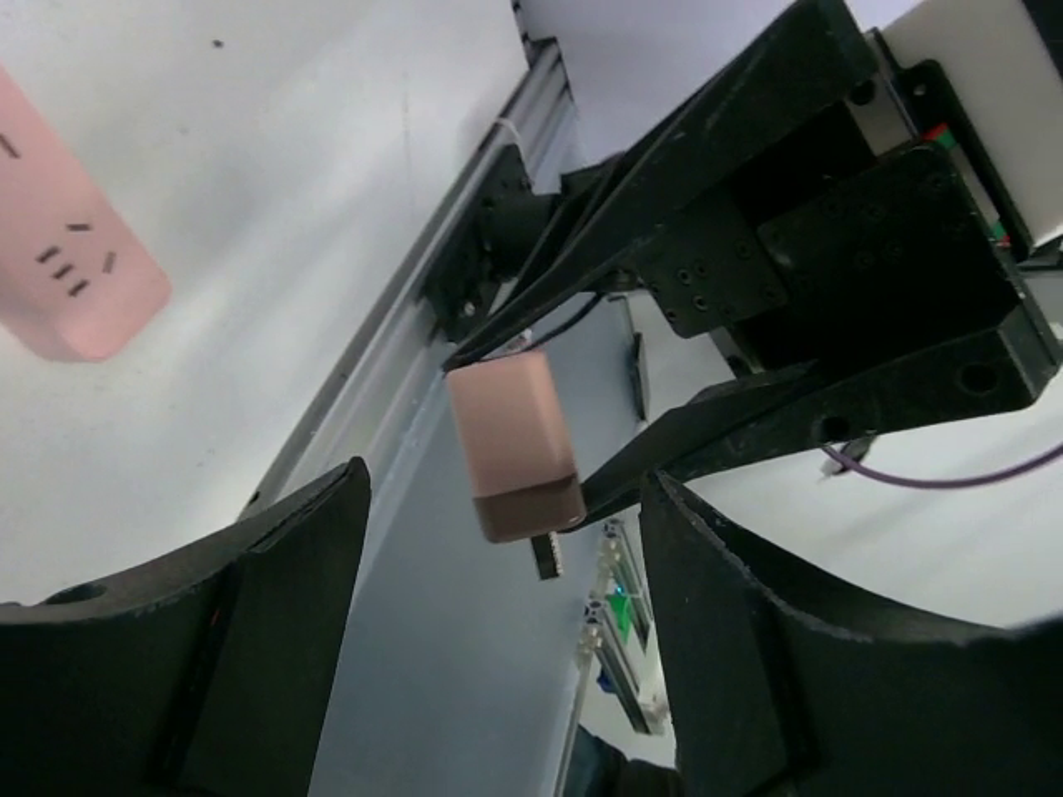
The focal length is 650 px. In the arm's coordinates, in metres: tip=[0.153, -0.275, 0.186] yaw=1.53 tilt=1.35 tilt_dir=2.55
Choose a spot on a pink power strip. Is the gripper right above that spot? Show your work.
Pink power strip: pixel (83, 286)
Spot straight below the gripper: (31, 469)
Gap right in the picture ≈ -0.006 m (as if seen from straight overhead; perspective puts the point's pixel right of the landing spot)
Gap up in the picture ≈ 0.060 m
Picture right, in the arm's axes = (cos(yaw), sin(yaw)) = (cos(1.53), sin(1.53)) = (0.041, 0.999)
Picture up, in the arm's axes = (-sin(yaw), cos(yaw)) = (-0.999, 0.041)
Move = gap right × picture right + gap up × picture up = -0.006 × (0.041, 0.999) + 0.060 × (-0.999, 0.041) = (-0.060, -0.004) m
New position = tip + move = (0.153, -0.275) + (-0.060, -0.004) = (0.093, -0.279) m
Distance to move = √((-0.060)² + (-0.004)²) = 0.060 m
Lined up (within 0.02 m)? 0.060 ≥ 0.02, so no
